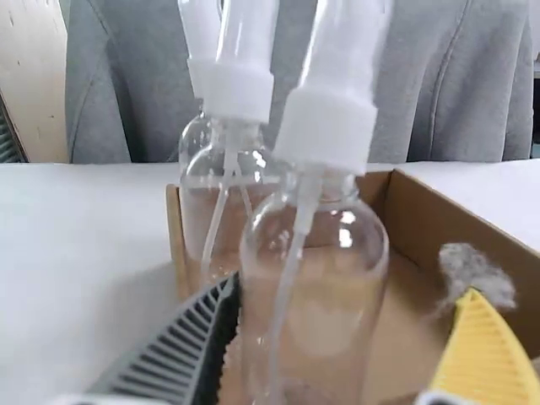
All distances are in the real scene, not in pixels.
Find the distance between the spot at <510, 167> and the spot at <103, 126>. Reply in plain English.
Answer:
The 3D distance between the spot at <510, 167> and the spot at <103, 126> comes to 17.6 in.
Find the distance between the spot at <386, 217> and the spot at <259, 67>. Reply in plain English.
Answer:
The 3D distance between the spot at <386, 217> and the spot at <259, 67> comes to 6.8 in.
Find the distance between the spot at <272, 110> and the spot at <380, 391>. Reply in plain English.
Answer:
The 3D distance between the spot at <272, 110> and the spot at <380, 391> comes to 10.8 in.
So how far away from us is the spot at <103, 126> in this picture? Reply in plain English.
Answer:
The spot at <103, 126> is at a depth of 15.6 in.
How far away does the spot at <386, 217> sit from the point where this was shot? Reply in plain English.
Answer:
The z-distance from the camera to the spot at <386, 217> is 10.3 in.
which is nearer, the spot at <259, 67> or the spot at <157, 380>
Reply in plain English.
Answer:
Measured from the camera, the closer of the spot at <259, 67> and the spot at <157, 380> is the spot at <157, 380>.
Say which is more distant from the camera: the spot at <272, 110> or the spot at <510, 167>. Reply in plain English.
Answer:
Comparing the spot at <272, 110> with the spot at <510, 167>, the object at greater depth is the spot at <510, 167>.
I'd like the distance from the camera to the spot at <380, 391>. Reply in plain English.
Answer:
The range from the camera to the spot at <380, 391> is 6.5 in.
